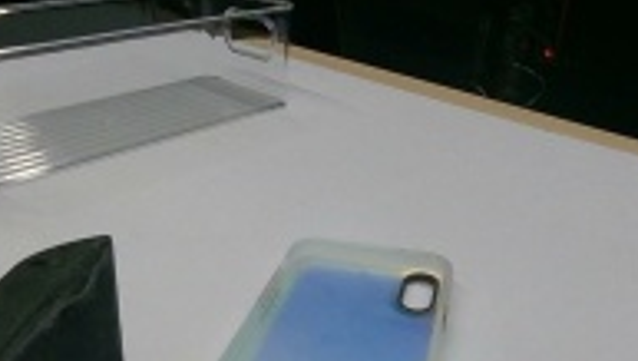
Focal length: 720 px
Prompt: What depth would a depth sensor at the camera report for pixel column 335, row 84?
1) 1199 mm 2) 2428 mm 3) 592 mm
Response: 3)

Prompt: Say how far pixel column 537, row 190 is from pixel column 335, row 84.
1) 144 mm 2) 93 mm 3) 224 mm 4) 349 mm
Response: 3)

Prompt: Which sits further from the lens, pixel column 467, row 319 or pixel column 355, row 230?
1) pixel column 355, row 230 2) pixel column 467, row 319
Response: 1)

Prompt: What's the range from the camera to pixel column 537, row 190?
1) 780 mm 2) 1458 mm 3) 223 mm 4) 417 mm
Response: 4)

Prompt: Which is at less depth: pixel column 38, row 101 or pixel column 24, row 243?
1) pixel column 24, row 243 2) pixel column 38, row 101
Response: 1)

